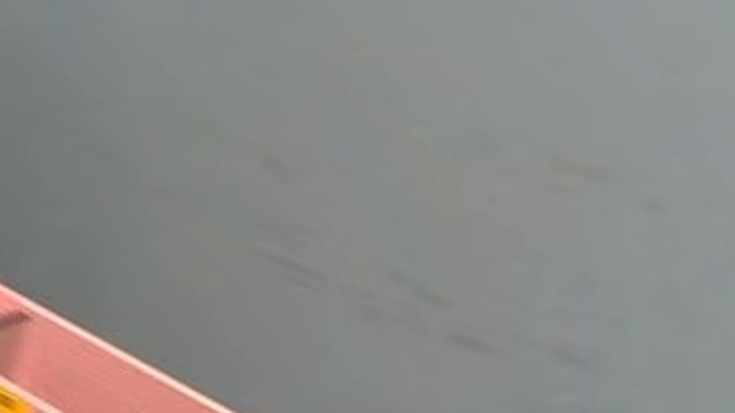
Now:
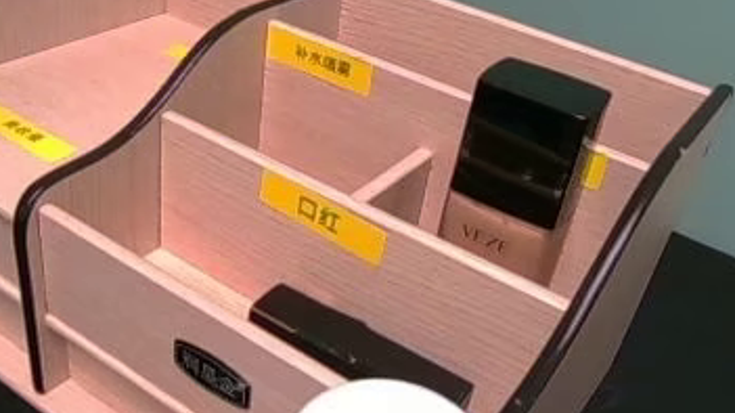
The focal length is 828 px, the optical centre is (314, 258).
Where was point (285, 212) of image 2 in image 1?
out of view
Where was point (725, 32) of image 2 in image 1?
[351, 374]
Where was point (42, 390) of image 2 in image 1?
out of view
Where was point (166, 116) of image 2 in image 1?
out of view
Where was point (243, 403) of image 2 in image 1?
out of view
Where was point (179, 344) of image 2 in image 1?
out of view
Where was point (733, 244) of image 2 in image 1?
out of view
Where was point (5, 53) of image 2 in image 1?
out of view
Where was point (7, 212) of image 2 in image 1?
out of view
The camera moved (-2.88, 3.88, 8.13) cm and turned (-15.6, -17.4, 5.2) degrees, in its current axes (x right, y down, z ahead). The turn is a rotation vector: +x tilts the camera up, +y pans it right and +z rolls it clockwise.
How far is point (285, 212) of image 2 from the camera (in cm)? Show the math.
In image 1: out of view, so can't triangulate
Depth by eye ≈ 28.0 cm
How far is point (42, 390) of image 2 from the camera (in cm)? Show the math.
In image 1: out of view, so can't triangulate
Depth by eye ≈ 31.3 cm
